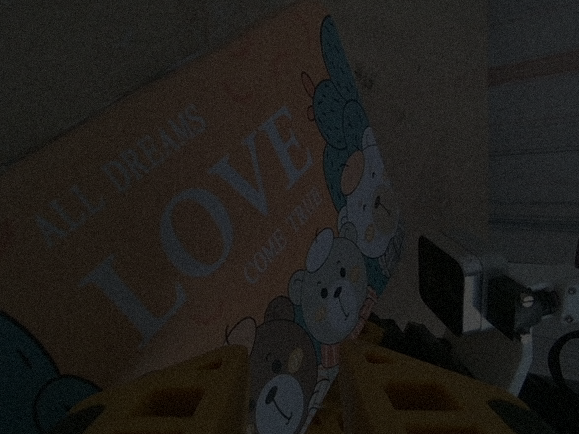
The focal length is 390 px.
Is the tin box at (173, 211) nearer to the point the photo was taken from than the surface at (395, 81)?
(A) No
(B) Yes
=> B
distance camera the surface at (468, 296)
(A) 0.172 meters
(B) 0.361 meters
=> A
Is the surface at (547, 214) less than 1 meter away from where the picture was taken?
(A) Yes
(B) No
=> A
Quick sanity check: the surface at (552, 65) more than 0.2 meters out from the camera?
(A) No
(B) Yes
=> B
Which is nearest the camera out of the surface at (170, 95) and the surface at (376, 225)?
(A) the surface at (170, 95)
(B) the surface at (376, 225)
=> A
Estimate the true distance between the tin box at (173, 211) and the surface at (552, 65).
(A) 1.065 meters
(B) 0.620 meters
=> B
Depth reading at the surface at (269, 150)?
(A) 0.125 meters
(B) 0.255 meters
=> A
